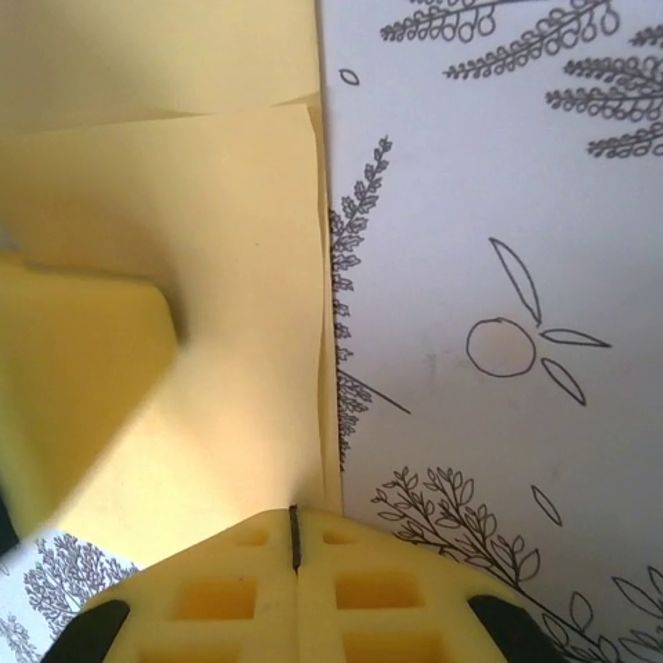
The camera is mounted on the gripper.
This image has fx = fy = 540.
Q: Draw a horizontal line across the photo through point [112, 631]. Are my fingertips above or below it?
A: above
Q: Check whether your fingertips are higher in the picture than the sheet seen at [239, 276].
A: no
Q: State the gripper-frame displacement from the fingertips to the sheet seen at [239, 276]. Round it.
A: left: 1 centimetre, up: 4 centimetres, forward: 1 centimetre
